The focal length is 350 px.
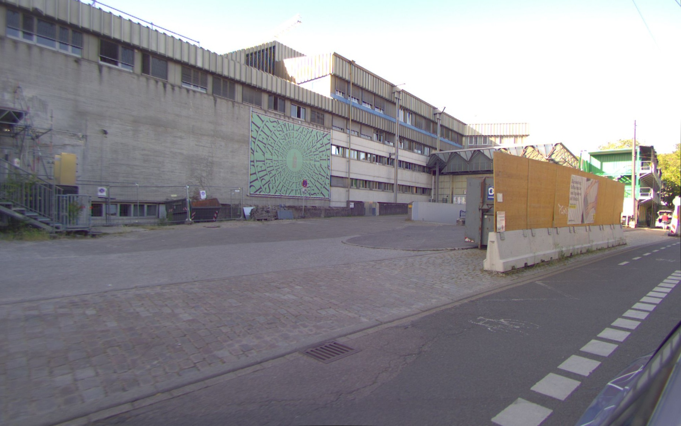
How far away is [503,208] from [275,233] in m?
9.69

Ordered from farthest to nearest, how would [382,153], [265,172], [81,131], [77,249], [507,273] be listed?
[382,153] > [265,172] > [81,131] > [77,249] > [507,273]

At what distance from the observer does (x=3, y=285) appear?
19.4 ft

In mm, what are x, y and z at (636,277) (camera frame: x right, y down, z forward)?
(7053, 1554, 8260)

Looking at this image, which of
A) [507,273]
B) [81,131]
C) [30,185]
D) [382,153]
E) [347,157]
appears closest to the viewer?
[507,273]

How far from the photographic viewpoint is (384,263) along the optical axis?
9.30 meters

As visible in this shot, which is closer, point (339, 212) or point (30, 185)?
point (30, 185)

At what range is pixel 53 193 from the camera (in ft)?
37.8

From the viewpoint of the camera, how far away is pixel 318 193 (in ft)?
109

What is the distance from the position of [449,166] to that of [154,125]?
37429mm

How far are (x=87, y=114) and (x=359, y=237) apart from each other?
16301mm

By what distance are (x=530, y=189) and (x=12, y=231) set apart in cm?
1550

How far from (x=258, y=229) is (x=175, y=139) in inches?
413

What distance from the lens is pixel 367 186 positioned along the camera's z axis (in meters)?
39.9

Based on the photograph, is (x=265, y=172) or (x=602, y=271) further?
(x=265, y=172)

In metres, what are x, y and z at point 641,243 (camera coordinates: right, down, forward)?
(15.52, 1.67, 17.88)

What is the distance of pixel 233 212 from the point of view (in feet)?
76.7

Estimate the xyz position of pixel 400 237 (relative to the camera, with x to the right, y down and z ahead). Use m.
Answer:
(2.96, 1.25, 16.00)

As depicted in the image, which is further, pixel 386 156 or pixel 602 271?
pixel 386 156

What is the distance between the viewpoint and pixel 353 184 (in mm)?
37944

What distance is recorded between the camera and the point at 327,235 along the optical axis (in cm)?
1647

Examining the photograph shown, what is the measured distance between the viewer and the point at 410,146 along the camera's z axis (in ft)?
157

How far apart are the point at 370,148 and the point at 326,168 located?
312 inches
